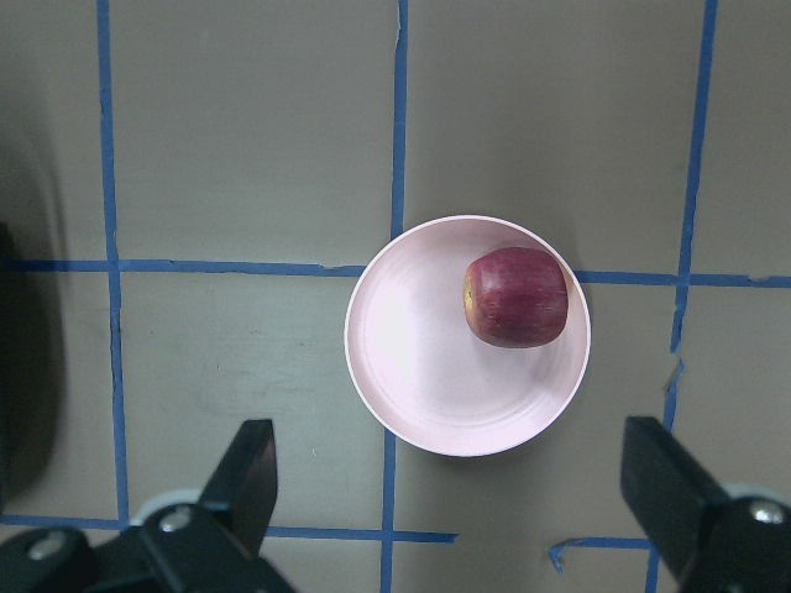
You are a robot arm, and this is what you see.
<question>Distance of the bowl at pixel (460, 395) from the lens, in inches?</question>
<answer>19.4 in</answer>
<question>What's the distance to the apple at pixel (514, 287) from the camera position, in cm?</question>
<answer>40.6 cm</answer>
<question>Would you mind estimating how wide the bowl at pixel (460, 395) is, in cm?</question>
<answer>19.7 cm</answer>
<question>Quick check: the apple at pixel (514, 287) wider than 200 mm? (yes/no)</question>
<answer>no</answer>
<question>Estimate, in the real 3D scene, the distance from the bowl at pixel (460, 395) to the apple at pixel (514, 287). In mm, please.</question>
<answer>130 mm</answer>
